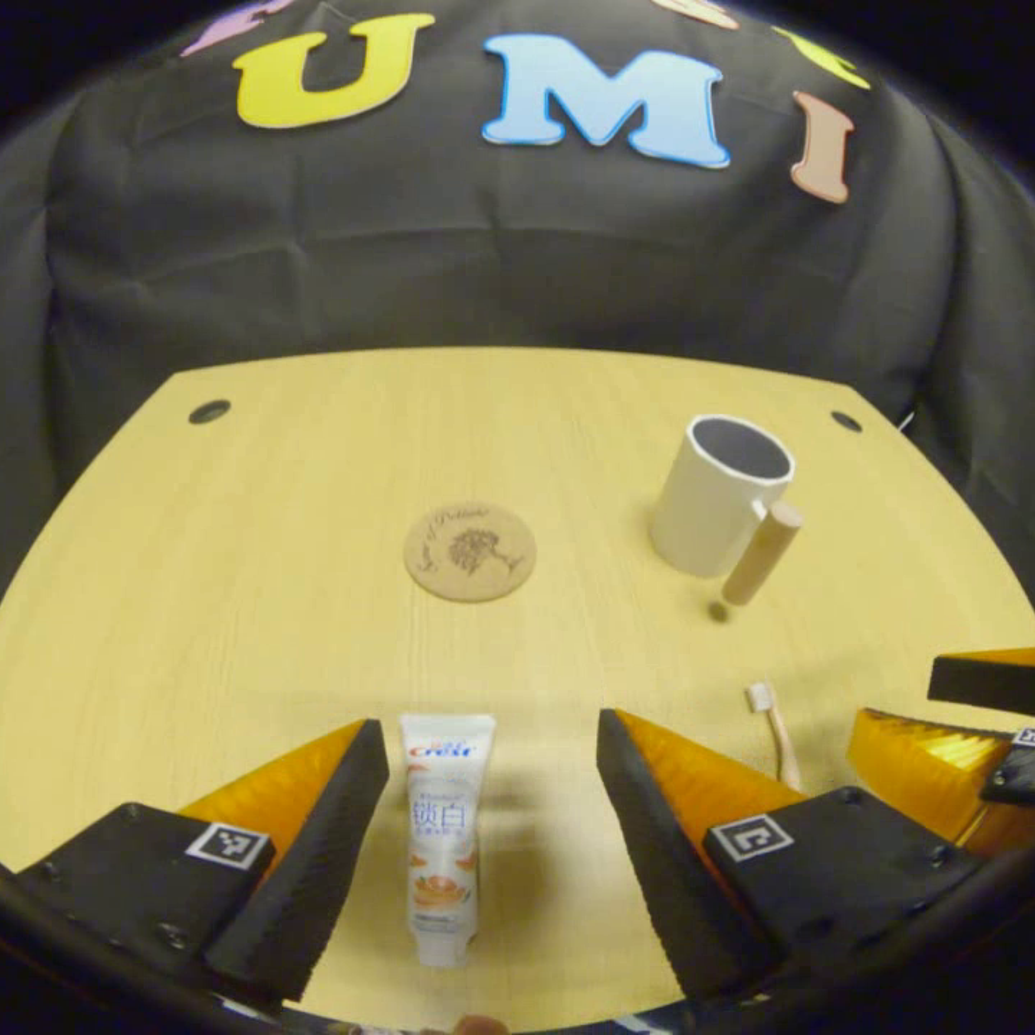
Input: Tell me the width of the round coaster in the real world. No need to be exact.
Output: 0.10 metres
